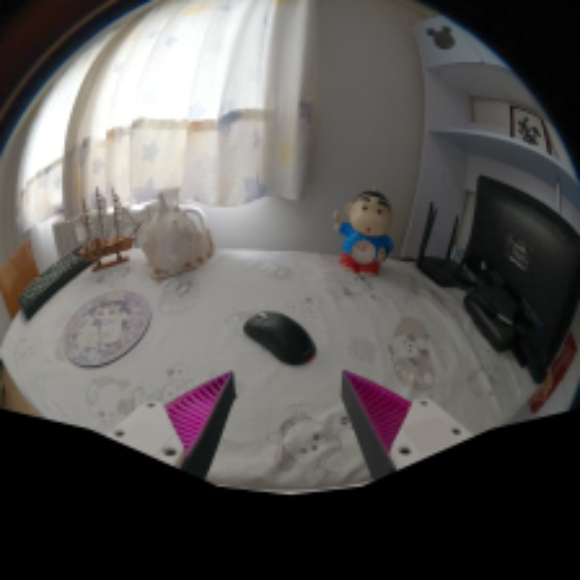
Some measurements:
I'm wondering how far the black computer mouse at (278,335) is from the round plate at (107,327). In inches, please. Number only.
12.8
Find which of the cartoon figurine at (363,239) and the round plate at (107,327) lies farther from the camera.
cartoon figurine
Estimate how far from the lens the white patterned tablecloth at (262,405) is. In inches, please. Number only.
10.3
how wide would u say the black computer mouse at (278,335) is
In inches, please. Number only.
2.4
